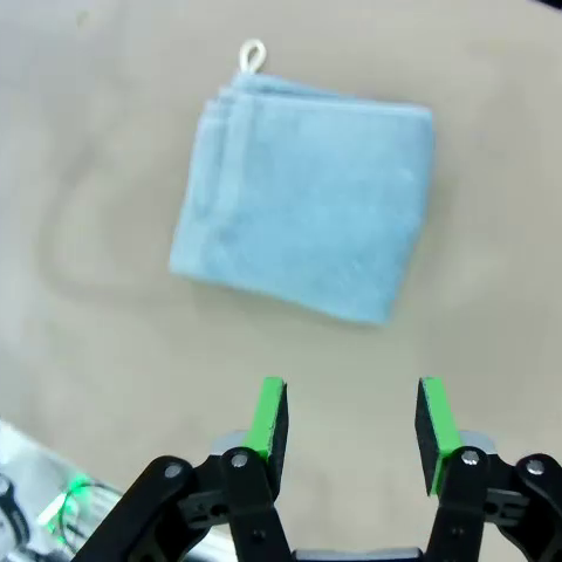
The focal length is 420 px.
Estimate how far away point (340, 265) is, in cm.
33.7
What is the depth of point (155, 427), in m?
0.376
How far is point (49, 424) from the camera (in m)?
0.392
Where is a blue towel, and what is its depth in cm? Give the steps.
Pixel: (306, 198)
Endpoints: (283, 299), (327, 91)
Apparent size = √((327 − 283)² + (299 − 91)²) = 213 px
Real size ≈ 17.4 cm
Depth = focal length × real size ÷ apparent size = 420 × 17.4 ÷ 213 = 34.3 cm
